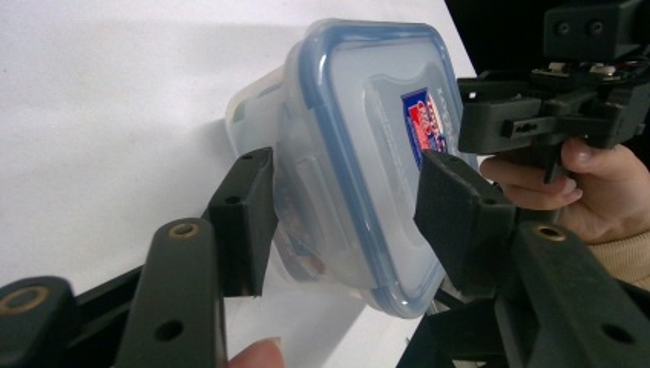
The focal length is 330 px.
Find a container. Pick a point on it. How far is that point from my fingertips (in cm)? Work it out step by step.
Where the fingertips would meet: pixel (354, 190), depth ≈ 11.2 cm
Container: pixel (357, 105), depth ≈ 10.0 cm
Ahead = object depth - fingertip depth = 10.0 - 11.2 = -1.2 cm
Right of the fingertips ≈ 0.0 cm
Down from the fingertips ≈ -2.6 cm
Straight-line distance = sqrt(ahead^2 + right^2 + down^2) = sqrt((-1.2)^2 + 0.0^2 + (-2.6)^2) = 2.9 cm
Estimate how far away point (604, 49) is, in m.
0.19
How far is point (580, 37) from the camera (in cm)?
19.9
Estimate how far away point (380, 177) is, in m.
0.10
